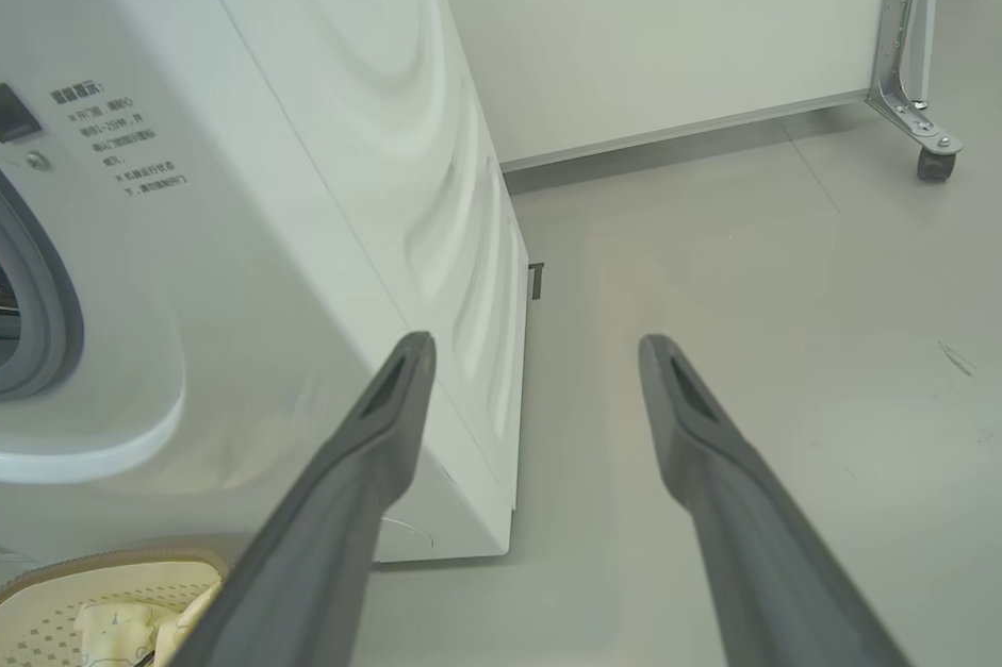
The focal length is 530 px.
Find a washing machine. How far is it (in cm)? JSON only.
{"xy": [168, 180], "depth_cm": 19.7}
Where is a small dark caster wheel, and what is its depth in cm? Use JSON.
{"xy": [935, 164], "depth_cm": 65.8}
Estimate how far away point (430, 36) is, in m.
0.45
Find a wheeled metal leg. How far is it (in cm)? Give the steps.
Position in the image: (902, 111)
Opposite edges: (880, 13), (932, 179)
Apparent size = √((932 − 880)² + (179 − 13)²) = 174 px
Physical size ≈ 23.3 cm
Distance = focal length × physical size ÷ apparent size = 530 × 23.3 ÷ 174 = 71.0 cm
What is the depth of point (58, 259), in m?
0.25
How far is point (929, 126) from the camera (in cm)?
67.5
